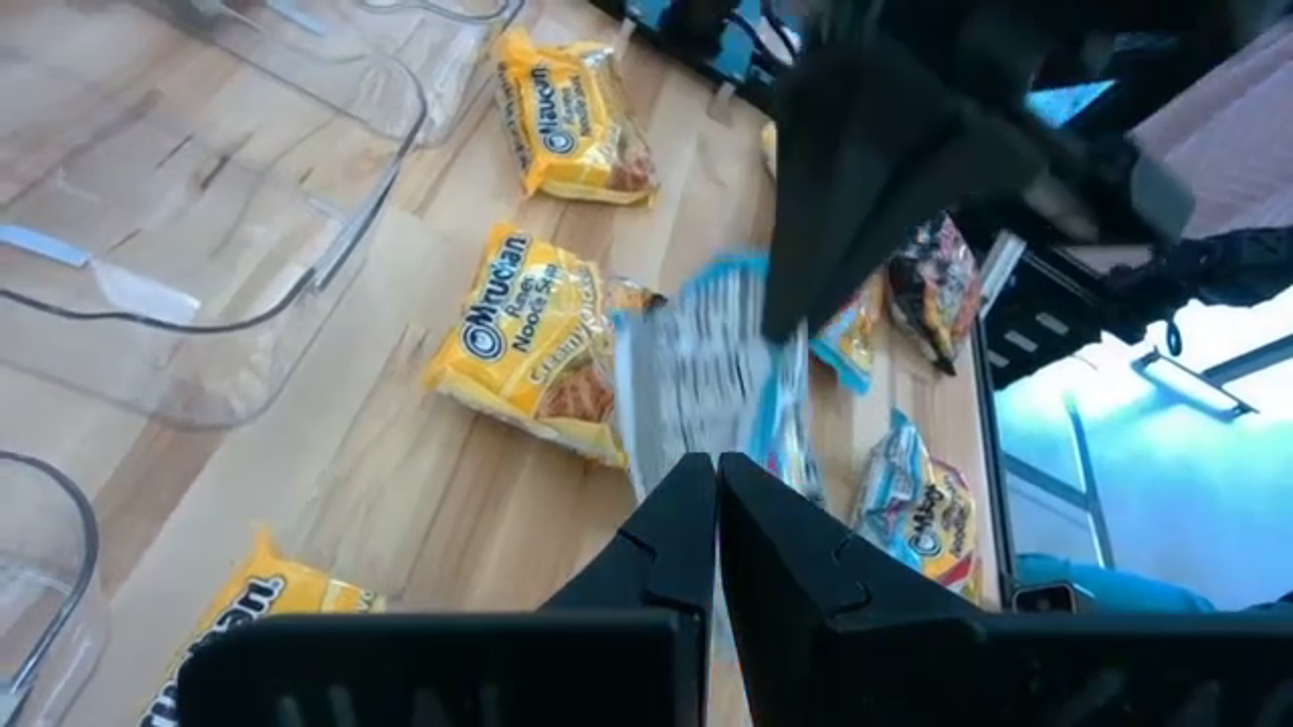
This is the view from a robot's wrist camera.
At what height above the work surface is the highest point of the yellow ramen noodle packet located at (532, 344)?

Its top is 47 millimetres up.

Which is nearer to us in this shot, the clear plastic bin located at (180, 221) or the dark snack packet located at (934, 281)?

The clear plastic bin, I think.

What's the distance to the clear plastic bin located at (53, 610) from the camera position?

The clear plastic bin located at (53, 610) sits about 236 millimetres away.

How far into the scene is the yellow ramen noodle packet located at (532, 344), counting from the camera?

340 millimetres, roughly.

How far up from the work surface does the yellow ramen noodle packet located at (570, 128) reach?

Its top is 46 millimetres up.

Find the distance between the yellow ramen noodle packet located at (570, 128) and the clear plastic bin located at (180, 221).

Just about 234 millimetres.

